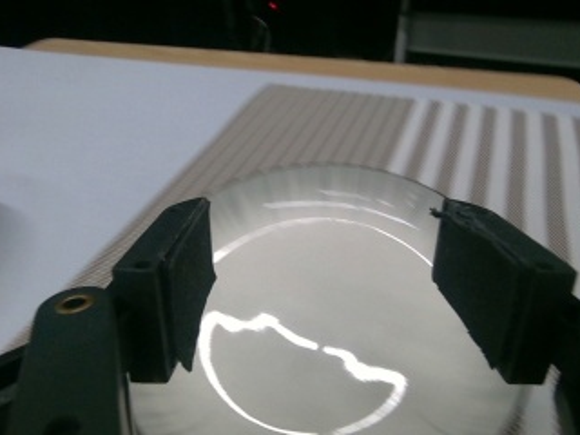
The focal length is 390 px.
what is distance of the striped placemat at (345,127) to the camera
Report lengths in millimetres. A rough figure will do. 325 mm
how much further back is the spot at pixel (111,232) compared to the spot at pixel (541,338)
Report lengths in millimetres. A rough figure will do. 188 mm
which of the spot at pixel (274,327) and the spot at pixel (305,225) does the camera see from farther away The spot at pixel (305,225)
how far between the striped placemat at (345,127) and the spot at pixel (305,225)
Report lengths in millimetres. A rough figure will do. 126 mm
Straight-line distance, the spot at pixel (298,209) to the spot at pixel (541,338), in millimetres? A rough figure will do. 170 mm
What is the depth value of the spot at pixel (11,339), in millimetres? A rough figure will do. 206 mm
